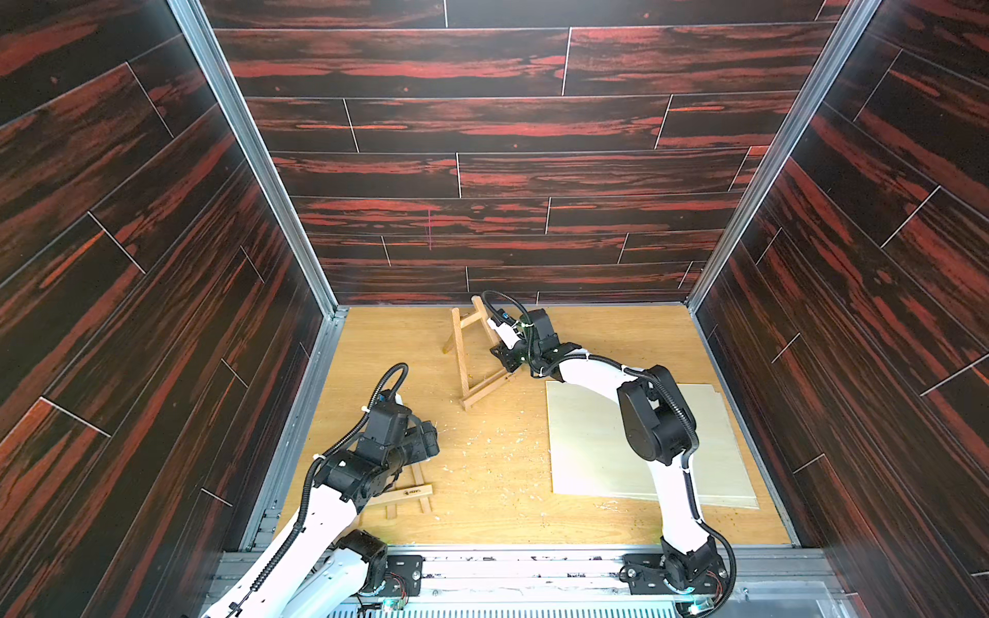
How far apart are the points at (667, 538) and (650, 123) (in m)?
0.831
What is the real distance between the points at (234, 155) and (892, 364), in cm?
133.9
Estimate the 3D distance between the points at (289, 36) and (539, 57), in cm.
46.8
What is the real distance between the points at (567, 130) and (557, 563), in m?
0.923
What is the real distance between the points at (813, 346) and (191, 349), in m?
1.218
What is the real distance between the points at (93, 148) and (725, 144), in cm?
114.3
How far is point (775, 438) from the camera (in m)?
0.898
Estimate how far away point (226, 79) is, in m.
0.745
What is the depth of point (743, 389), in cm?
100.6
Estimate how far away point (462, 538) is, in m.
0.802
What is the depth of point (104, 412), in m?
0.539
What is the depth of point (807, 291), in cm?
79.5
